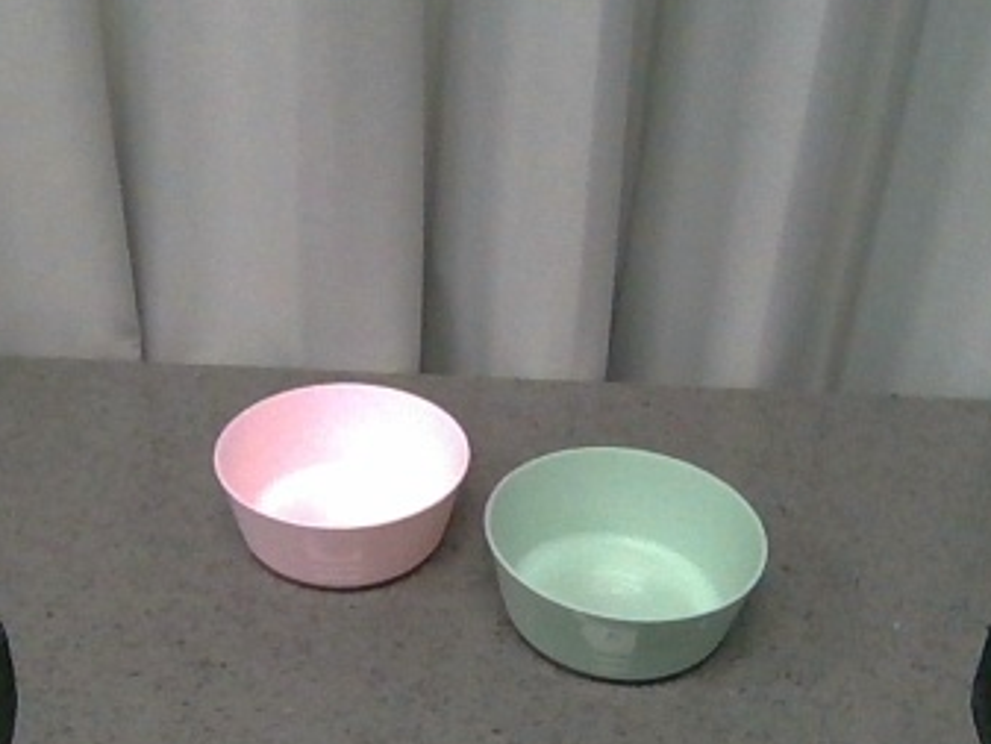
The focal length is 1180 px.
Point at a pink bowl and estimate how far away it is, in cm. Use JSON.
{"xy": [345, 471], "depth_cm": 60.8}
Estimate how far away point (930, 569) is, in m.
0.547
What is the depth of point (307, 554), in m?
0.518
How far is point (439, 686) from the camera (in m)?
0.481
